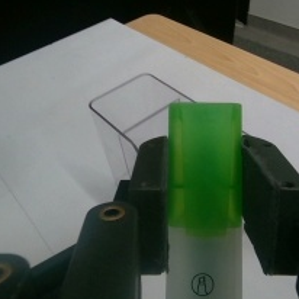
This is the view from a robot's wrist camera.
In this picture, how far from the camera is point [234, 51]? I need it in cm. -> Approximately 50.1 cm.
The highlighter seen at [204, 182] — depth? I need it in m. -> Approximately 0.081 m.
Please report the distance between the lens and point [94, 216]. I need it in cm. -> Approximately 6.9 cm.
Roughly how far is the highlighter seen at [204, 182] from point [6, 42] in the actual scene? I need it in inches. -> Approximately 38.4 in.
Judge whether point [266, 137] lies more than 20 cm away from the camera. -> Yep.
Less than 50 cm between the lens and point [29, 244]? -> Yep.
